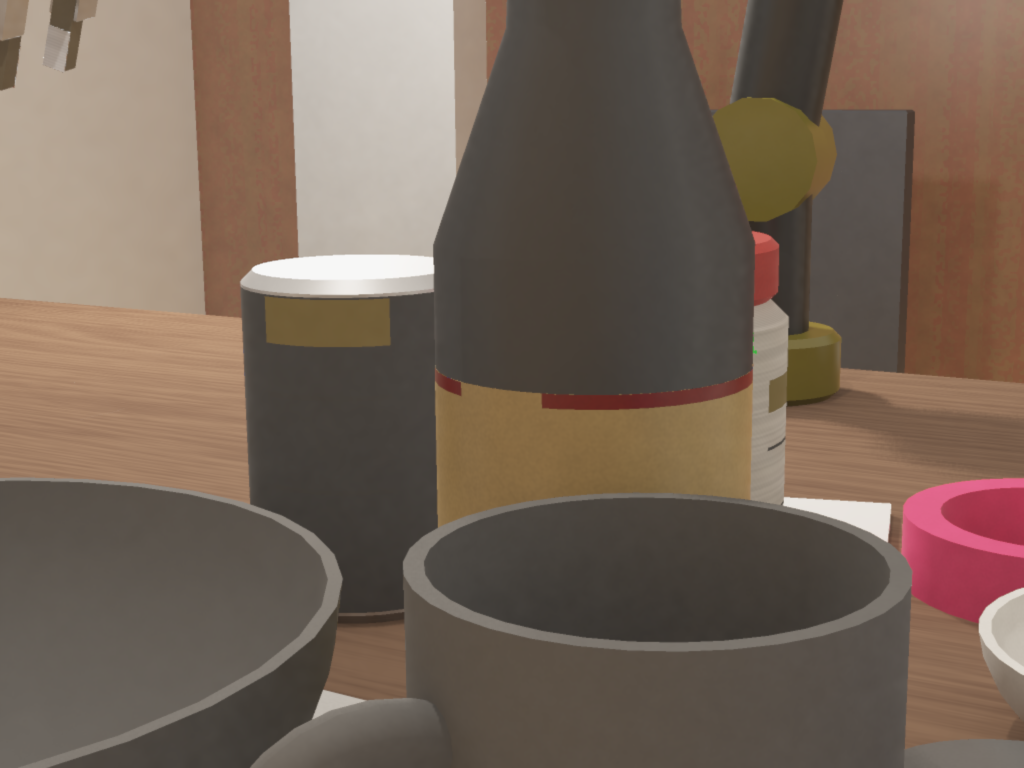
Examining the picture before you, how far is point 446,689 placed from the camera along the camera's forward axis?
20.4cm

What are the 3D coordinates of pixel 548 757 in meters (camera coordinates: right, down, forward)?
(0.005, 0.047, 0.194)

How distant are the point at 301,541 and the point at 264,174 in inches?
158.94

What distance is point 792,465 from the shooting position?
0.681m

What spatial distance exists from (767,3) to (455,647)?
0.632 metres

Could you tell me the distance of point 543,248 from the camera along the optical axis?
10.26 inches

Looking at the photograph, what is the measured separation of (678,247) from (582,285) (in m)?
0.018

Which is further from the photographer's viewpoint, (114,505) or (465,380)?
(114,505)

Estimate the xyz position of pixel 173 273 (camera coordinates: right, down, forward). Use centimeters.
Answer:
(-94.2, -30.7, 428.4)

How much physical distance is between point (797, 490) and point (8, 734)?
360 millimetres

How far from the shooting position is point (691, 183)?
26.6 centimetres

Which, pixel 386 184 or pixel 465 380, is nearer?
pixel 465 380

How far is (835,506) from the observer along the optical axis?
0.599 metres

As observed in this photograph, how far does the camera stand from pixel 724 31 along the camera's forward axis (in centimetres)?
372.9

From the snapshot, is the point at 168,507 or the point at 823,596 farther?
the point at 168,507

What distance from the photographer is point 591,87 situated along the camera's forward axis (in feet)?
0.863

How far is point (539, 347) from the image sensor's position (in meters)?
0.263
